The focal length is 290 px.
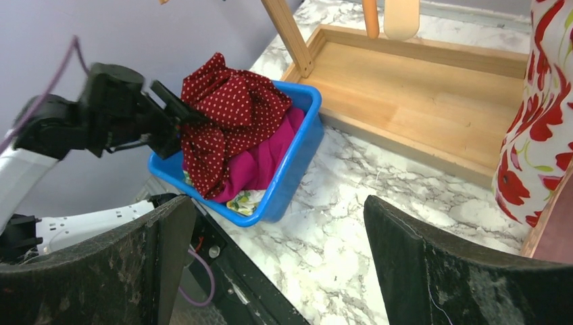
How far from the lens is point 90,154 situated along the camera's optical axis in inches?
29.89

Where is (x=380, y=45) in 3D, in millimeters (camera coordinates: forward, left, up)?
(686, -218, 278)

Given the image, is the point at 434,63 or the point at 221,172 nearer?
the point at 221,172

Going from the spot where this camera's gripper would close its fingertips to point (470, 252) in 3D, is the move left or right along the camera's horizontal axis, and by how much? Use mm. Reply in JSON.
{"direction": "right", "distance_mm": 52}

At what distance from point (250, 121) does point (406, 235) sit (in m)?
0.51

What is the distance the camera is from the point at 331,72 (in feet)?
2.46

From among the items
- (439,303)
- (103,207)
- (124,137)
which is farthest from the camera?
(103,207)

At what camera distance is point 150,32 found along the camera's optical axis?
714 mm

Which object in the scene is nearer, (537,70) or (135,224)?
(135,224)

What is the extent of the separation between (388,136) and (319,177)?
6.79 inches

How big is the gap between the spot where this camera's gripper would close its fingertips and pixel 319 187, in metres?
0.50

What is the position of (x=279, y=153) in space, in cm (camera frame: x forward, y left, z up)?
(59.5, 1.7, 2.2)

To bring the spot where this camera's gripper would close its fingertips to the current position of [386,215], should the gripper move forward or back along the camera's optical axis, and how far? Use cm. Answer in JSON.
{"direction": "back", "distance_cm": 3.6}

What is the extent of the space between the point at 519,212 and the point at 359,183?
0.30m

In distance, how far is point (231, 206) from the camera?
1.903ft

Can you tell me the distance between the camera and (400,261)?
100 mm

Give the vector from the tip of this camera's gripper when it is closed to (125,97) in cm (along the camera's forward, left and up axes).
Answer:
(27.0, 22.9, 11.4)

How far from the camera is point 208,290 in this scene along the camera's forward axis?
655mm

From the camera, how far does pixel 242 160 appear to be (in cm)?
57.1

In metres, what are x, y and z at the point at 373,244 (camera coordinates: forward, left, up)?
(0.133, -0.039, -0.037)

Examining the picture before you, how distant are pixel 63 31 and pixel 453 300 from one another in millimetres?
799

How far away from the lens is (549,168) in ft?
0.82

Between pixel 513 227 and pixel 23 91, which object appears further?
pixel 23 91

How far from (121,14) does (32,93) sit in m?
0.26

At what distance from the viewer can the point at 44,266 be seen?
0.06 meters

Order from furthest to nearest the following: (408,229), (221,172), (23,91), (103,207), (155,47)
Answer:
(103,207) > (155,47) > (23,91) > (221,172) > (408,229)

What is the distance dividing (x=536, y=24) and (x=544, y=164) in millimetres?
120
